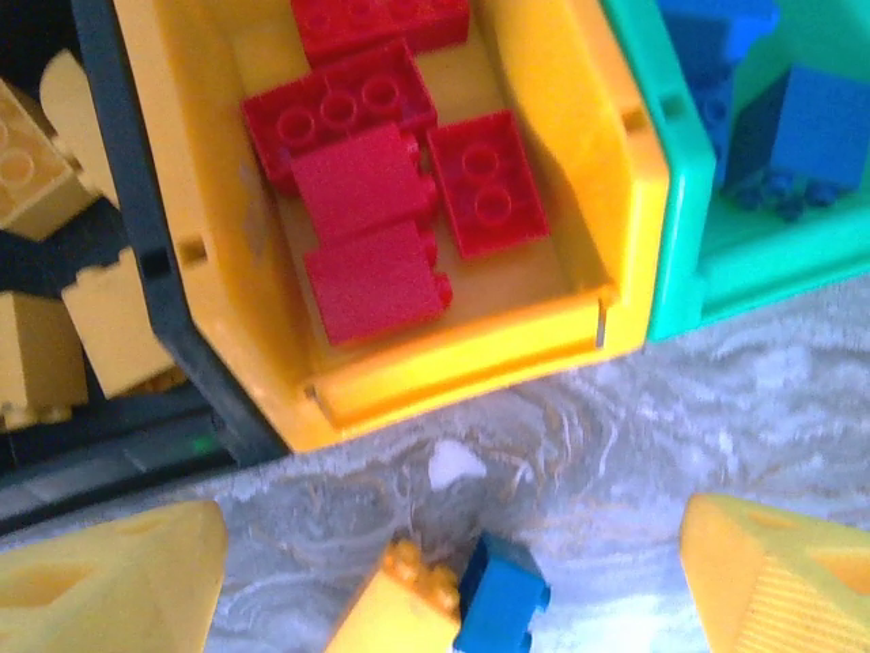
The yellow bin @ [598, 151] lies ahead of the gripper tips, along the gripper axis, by 8.5 centimeters.
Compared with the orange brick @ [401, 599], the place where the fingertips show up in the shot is higher.
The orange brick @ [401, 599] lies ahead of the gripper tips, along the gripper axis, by 4.5 centimeters.
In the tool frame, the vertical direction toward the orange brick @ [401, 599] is down.
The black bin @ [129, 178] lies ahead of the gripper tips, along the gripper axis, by 6.4 centimeters.
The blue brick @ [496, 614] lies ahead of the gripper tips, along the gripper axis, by 4.3 centimeters.
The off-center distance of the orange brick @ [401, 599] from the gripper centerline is 1.4 centimeters to the left.
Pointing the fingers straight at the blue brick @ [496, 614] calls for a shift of 1.6 centimeters to the right and 8.2 centimeters down.
